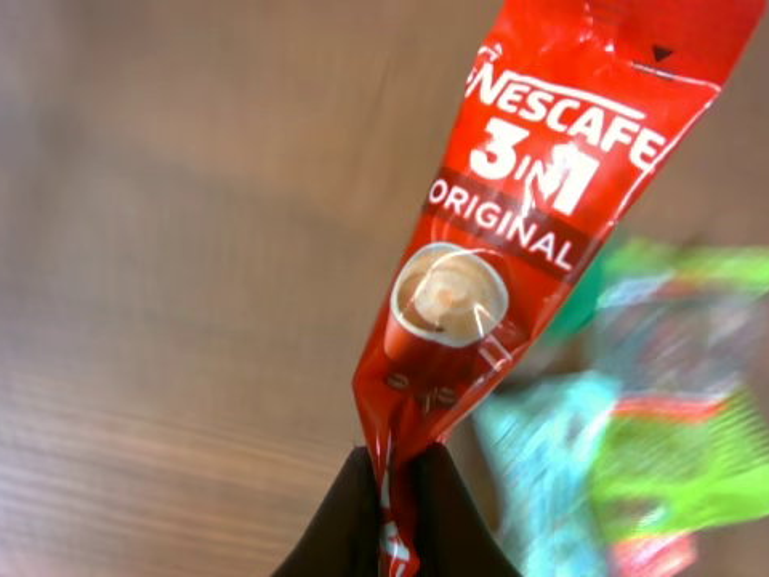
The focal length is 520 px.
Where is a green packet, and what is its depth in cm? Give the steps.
Position in the image: (694, 475)
Edge pixels: (685, 422), (706, 526)
Span in the image = √((706 - 685)² + (526 - 422)²) = 106 px
Real span ≈ 6.7 cm
Depth = focal length × real span / span in the image = 520 × 6.7 / 106 = 32.9 cm
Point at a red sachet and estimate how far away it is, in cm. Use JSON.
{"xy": [598, 77], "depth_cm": 7.8}
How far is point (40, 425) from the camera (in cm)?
24.6
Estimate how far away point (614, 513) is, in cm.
30.5
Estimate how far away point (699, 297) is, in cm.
35.2
